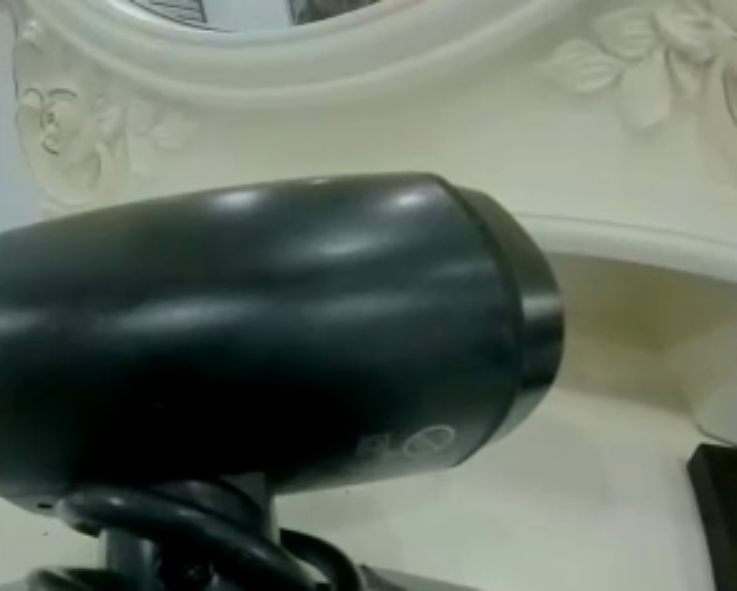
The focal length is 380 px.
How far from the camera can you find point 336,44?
221mm

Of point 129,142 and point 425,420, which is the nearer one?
point 425,420

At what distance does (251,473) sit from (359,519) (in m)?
0.086

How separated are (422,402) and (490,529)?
0.091 meters

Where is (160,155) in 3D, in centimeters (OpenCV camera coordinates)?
(-16.1, -12.3, 28.2)

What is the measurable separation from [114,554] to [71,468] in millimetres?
22

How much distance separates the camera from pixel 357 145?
0.248m

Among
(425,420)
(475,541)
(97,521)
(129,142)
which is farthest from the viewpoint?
(129,142)

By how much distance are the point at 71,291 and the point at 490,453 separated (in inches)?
6.74

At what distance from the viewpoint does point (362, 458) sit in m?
0.084

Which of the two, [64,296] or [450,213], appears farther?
[450,213]

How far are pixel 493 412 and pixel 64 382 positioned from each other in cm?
9.5

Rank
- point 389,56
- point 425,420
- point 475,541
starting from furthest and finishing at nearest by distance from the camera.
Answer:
point 389,56 > point 475,541 > point 425,420

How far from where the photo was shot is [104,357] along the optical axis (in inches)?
2.33

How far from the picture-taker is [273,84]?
9.33 inches

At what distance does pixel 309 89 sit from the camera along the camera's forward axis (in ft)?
0.771

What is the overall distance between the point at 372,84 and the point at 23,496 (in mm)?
257

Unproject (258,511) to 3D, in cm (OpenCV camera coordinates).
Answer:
(-2.2, 4.7, 7.3)

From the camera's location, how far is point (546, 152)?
0.228 m

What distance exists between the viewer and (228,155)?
270mm

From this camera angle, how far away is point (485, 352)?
8.4 cm

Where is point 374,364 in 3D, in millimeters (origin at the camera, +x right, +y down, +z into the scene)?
(2, 14, 77)

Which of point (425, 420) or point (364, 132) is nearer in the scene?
point (425, 420)
